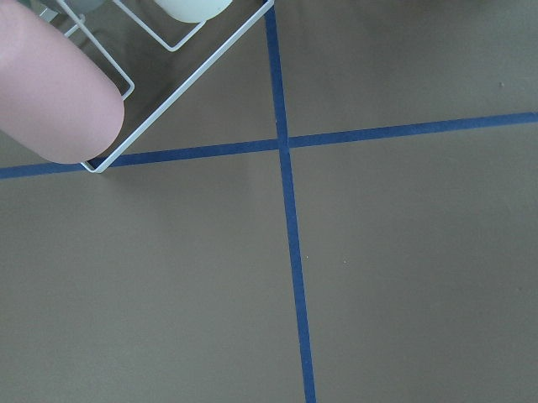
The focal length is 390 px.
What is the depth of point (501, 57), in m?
0.36
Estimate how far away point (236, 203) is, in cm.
36.0
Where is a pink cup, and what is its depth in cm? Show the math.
Location: (50, 83)
Edge pixels: (10, 135), (75, 45)
Size in the image = √((75 - 10)² + (135 - 45)²) = 111 px
Actual size ≈ 6.9 cm
Depth = focal length · actual size / size in the image = 390 · 6.9 / 111 = 24.2 cm
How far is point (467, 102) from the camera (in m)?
0.36
